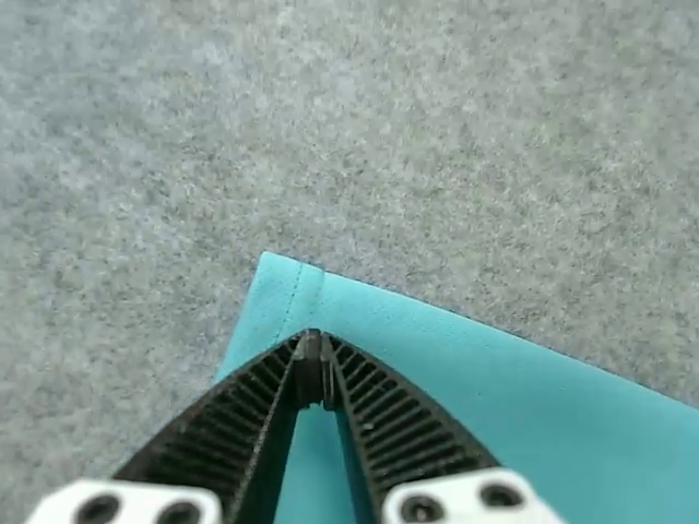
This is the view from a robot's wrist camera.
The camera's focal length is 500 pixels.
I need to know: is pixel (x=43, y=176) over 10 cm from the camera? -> yes
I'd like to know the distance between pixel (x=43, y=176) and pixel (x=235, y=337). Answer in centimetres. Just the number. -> 7.6
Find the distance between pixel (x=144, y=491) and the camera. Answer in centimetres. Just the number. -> 7.3
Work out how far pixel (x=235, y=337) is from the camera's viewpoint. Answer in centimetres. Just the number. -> 14.6
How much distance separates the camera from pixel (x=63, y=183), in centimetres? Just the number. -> 15.1
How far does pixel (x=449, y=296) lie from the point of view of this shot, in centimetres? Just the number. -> 15.9
